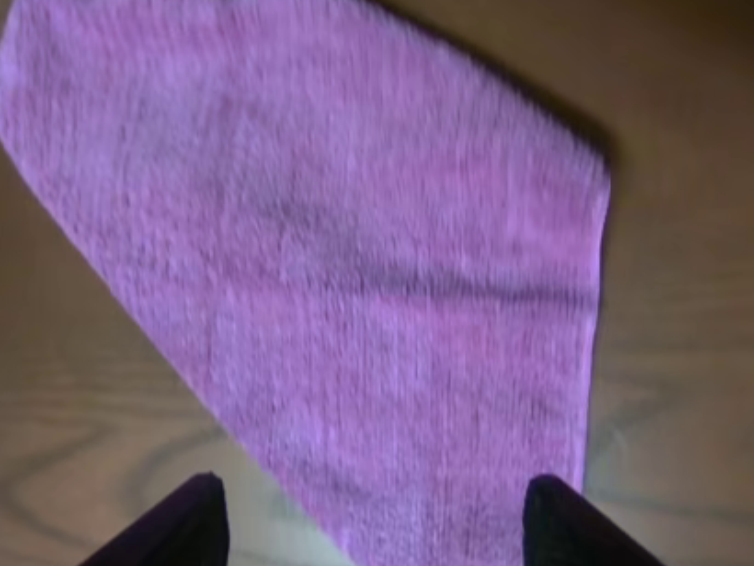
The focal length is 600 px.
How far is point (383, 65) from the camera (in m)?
0.253
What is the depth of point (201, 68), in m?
0.281
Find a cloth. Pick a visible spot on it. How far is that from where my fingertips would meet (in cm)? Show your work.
Where the fingertips would meet: pixel (368, 519), depth ≈ 9.5 cm
Cloth: pixel (328, 204), depth ≈ 27.0 cm
Forward = object depth - fingertip depth = 27.0 - 9.5 = 17.5 cm
Right of the fingertips ≈ -1.9 cm
Down from the fingertips ≈ -7.8 cm
Total distance = √(forward² + right² + down²) = √(17.5² + (-1.9)² + (-7.8)²) = 19.3 cm
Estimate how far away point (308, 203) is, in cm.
27.3
